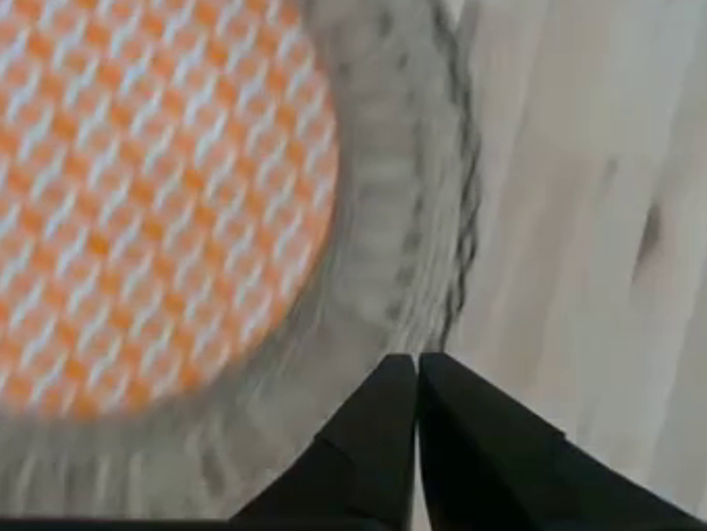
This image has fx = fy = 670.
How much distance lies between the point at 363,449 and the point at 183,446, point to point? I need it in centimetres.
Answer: 26.2 cm
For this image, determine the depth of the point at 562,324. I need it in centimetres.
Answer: 35.8 cm
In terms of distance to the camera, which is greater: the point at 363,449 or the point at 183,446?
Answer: The point at 183,446
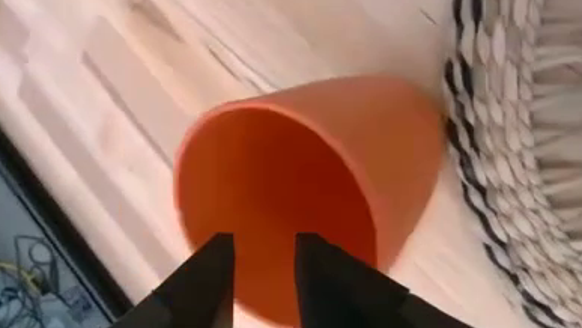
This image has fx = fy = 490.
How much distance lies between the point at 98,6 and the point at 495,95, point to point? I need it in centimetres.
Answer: 23.9 cm
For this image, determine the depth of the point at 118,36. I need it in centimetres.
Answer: 30.3 cm
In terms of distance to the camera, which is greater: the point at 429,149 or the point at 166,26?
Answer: The point at 166,26
